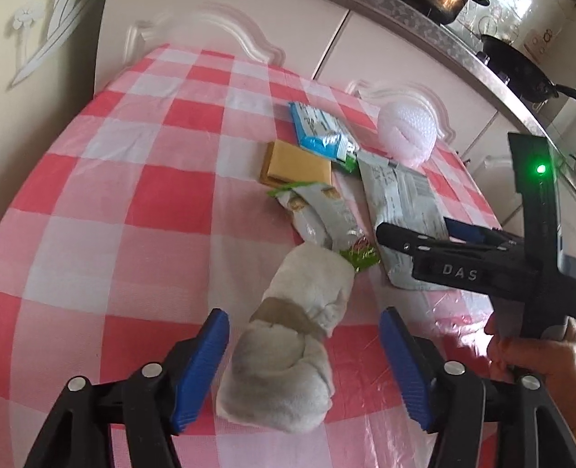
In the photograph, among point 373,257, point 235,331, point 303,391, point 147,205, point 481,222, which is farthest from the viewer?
point 481,222

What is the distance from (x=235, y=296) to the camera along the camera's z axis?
0.152m

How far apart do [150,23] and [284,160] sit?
375 millimetres

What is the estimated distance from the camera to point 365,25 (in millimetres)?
359

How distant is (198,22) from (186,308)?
437 mm

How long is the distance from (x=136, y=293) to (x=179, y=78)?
27.2cm

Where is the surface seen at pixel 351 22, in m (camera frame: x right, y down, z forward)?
(0.097, -0.348, 0.357)

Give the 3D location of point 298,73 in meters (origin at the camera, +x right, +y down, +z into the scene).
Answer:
(0.014, -0.277, 0.430)

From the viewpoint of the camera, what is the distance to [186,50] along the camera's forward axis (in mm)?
352

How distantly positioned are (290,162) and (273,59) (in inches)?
11.60

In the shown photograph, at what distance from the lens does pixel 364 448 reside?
0.116 m

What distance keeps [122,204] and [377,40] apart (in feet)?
1.511

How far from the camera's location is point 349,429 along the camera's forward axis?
12.2cm

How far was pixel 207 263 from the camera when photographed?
0.158 m

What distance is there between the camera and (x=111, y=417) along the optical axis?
5.9 centimetres

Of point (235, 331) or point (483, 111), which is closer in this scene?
point (235, 331)

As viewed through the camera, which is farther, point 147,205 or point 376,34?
point 376,34

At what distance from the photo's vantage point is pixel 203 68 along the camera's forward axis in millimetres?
323

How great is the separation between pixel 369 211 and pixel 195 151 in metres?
0.160

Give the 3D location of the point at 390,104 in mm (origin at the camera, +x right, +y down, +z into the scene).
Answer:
(130, -169, 320)

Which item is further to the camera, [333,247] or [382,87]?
[382,87]

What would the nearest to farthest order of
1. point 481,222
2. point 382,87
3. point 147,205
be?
point 147,205, point 481,222, point 382,87

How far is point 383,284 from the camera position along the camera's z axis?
0.197 meters
